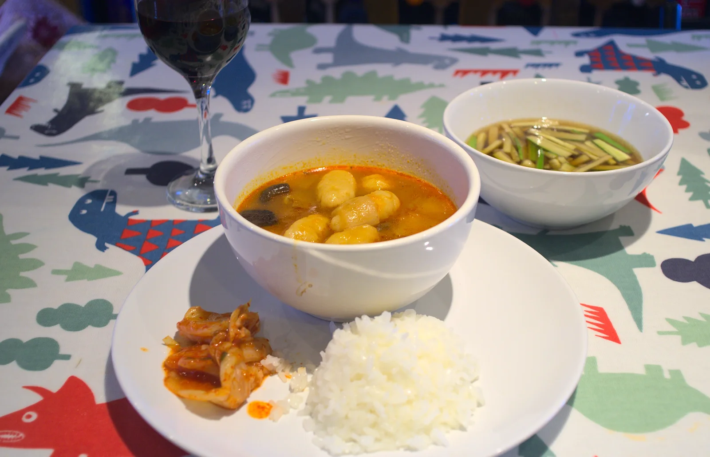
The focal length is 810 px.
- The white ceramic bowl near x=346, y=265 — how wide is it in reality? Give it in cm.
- 13.2cm
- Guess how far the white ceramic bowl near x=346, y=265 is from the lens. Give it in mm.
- 393mm
